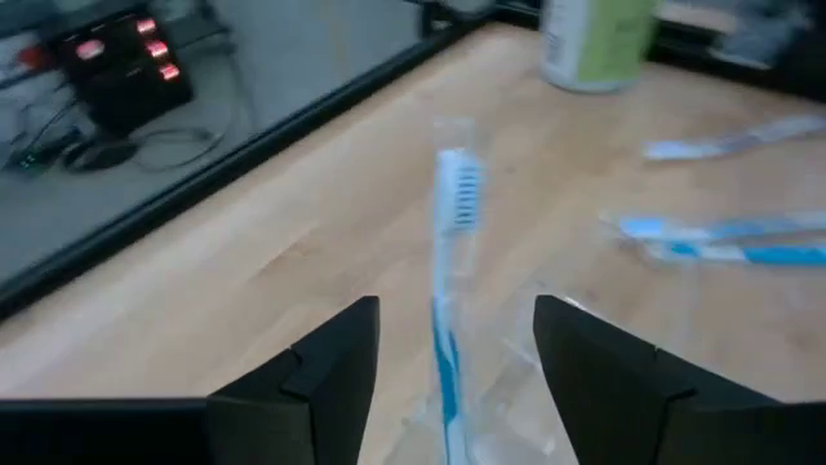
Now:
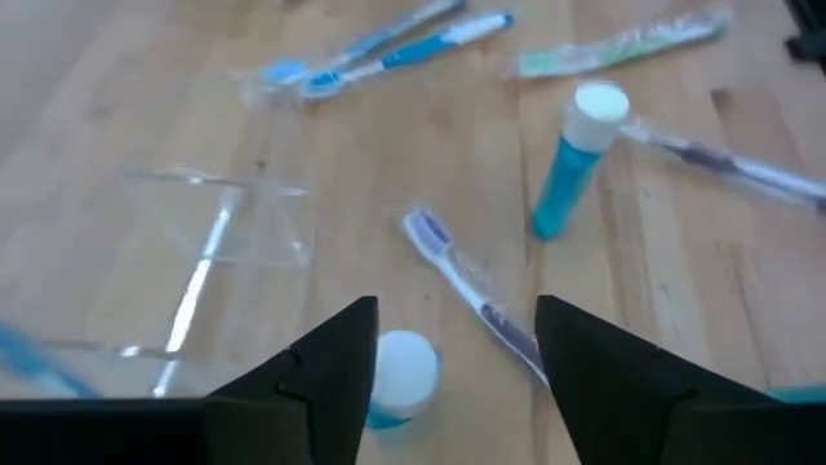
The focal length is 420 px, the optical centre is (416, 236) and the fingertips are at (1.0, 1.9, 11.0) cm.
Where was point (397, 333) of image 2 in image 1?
out of view
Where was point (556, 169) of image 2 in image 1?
out of view
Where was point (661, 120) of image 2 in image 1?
out of view
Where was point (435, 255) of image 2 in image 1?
out of view
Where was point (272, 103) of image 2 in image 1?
[621, 249]
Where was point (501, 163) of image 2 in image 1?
out of view
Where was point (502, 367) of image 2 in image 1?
out of view
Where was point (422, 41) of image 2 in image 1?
[794, 248]
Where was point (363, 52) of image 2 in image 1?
[728, 237]
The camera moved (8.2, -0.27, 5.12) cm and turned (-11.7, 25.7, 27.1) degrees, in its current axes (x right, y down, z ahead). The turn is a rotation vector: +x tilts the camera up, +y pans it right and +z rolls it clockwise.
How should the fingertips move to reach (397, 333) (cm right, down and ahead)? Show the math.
In image 1: out of view, so can't triangulate
Depth ≈ 13.5 cm
Right of the camera = (x − centre x) × depth ÷ focal length = (397 − 416) × 13.5 ÷ 420 = -0.6 cm
Down from the camera = (y − centre y) × depth ÷ focal length = (333 − 236) × 13.5 ÷ 420 = 3.1 cm
From the fingertips = (right, down, depth) − fingertips = (-0.6, 3.1, 13.5) − (1.0, 1.9, 11.0) = (-1.6, 1.2, 2.5) cm
Is that point where the fingertips would close? no
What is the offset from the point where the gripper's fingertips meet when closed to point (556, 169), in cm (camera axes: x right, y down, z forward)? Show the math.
In image 1: out of view, so can't triangulate
Depth ≈ 20.5 cm
Right of the camera = (x − centre x) × depth ÷ focal length = (556 − 416) × 20.5 ÷ 420 = 6.8 cm
Down from the camera = (y − centre y) × depth ÷ focal length = (169 − 236) × 20.5 ÷ 420 = -3.3 cm
From the fingertips = (right, down, depth) − fingertips = (6.8, -3.3, 20.5) − (1.0, 1.9, 11.0) = (5.8, -5.2, 9.5) cm
Is that point where the fingertips would close? no
